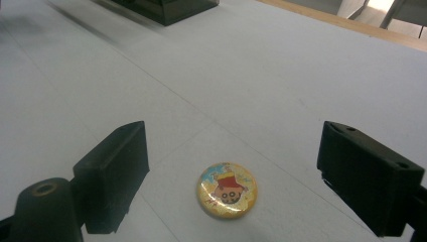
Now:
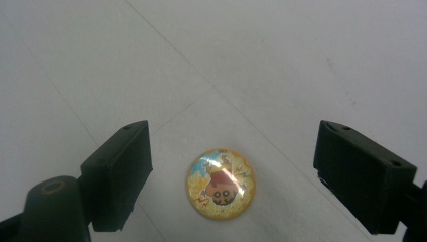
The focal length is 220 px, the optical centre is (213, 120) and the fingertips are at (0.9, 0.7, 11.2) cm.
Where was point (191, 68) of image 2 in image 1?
[196, 109]
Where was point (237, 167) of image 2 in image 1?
[239, 174]
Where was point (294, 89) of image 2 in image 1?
[277, 119]
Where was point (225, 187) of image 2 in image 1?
[230, 189]
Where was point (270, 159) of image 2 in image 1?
[266, 169]
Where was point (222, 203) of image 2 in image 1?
[229, 202]
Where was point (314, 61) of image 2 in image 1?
[289, 101]
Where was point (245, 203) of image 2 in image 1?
[250, 201]
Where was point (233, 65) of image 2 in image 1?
[228, 106]
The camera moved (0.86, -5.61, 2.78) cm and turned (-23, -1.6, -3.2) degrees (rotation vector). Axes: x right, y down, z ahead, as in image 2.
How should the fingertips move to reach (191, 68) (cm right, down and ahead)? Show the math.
In image 1: (196, 109)
Lens distortion: small
Corrected for the turn = (196, 109) rotated by (23, 1.6, 3.2) degrees = (204, 13)
Disparity in y = 13 - 68 = -55 px
Pixels from centre = 13 - 120 = -107 px
Depth = (focal length · move down - pixels from centre · move ahead) / disparity = (220 · (-5.61) - (-107) · 2.78) / (-55) = (-1234.2 - (-297.46)) / (-55) = -936.74 / (-55) = 17.0 cm
Right of the camera = (x - centre x) · depth / focal length = (191 - 213) · 17.0 / 220 = -1.7 cm
Down from the camera = (y - centre y) · depth / focal length = (68 - 120) · 17.0 / 220 = -4.0 cm
From the fingertips = (right, down, depth) - fingertips = (-1.7, -4.0, 17.0) - (0.9, 0.7, 11.2) = (-2.6, -4.7, 5.8) cm
Between the fingers? no
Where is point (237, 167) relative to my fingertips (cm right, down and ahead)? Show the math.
In image 1: (239, 174)
Lens distortion: small
Corrected for the turn = (239, 174) rotated by (23, 1.6, 3.2) degrees = (244, 86)
Disparity in y = 86 - 167 = -81 px
Pixels from centre = 86 - 120 = -34 px
Depth = (focal length · move down - pixels from centre · move ahead) / disparity = (220 · (-5.61) - (-34) · 2.78) / (-81) = (-1234.2 - (-94.52)) / (-81) = -1139.68 / (-81) = 14.1 cm
Right of the camera = (x - centre x) · depth / focal length = (237 - 213) · 14.1 / 220 = 1.5 cm
Down from the camera = (y - centre y) · depth / focal length = (167 - 120) · 14.1 / 220 = 3.0 cm
From the fingertips = (right, down, depth) - fingertips = (1.5, 3.0, 14.1) - (0.9, 0.7, 11.2) = (0.6, 2.3, 2.9) cm
Between the fingers? no
